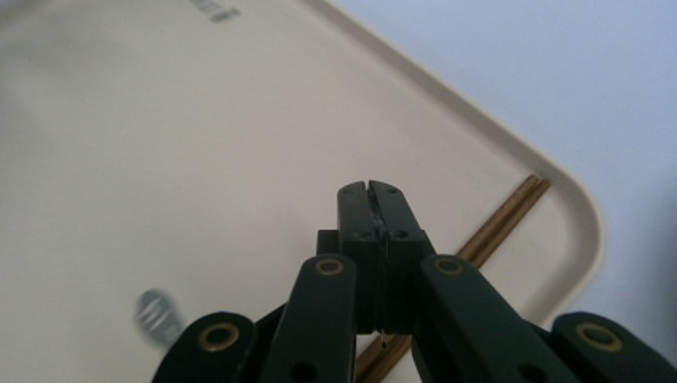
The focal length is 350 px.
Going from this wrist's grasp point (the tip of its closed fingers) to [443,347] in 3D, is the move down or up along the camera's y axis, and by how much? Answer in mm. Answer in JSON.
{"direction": "down", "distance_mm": 23}

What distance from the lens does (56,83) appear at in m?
0.233

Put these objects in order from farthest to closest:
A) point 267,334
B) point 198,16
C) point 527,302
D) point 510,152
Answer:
point 198,16 → point 510,152 → point 527,302 → point 267,334

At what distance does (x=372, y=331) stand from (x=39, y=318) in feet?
0.599

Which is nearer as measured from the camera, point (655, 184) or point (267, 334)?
point (267, 334)

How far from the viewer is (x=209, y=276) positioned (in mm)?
168

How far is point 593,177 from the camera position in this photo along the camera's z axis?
166 mm

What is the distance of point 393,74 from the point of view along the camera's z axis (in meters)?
0.198

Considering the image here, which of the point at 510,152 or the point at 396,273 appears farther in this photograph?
the point at 510,152

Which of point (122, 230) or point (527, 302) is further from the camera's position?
point (122, 230)

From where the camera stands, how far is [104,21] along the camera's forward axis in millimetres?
250

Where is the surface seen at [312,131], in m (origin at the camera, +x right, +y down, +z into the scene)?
(-0.014, -0.033, 0.192)

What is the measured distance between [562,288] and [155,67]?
261 mm

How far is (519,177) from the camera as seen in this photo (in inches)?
6.58

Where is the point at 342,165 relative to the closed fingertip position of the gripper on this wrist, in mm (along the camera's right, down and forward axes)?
(-6, -20, 70)

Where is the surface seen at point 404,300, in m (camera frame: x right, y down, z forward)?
(0.015, 0.024, 0.077)

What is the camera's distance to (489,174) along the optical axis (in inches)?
6.69

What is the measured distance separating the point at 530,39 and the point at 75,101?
28.5 centimetres

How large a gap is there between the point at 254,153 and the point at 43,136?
0.140 metres

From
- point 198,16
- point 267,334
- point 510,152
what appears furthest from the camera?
point 198,16

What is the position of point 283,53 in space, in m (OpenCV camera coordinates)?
(-0.034, -0.086, 0.216)

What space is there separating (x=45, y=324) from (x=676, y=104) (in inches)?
13.11

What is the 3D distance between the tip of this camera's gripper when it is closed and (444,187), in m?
0.073

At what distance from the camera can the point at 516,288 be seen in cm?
15.1

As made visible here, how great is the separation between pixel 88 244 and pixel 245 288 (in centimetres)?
9.2

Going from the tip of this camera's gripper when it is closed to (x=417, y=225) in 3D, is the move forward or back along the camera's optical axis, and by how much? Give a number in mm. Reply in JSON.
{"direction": "back", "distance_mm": 29}

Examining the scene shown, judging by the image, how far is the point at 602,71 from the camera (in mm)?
187
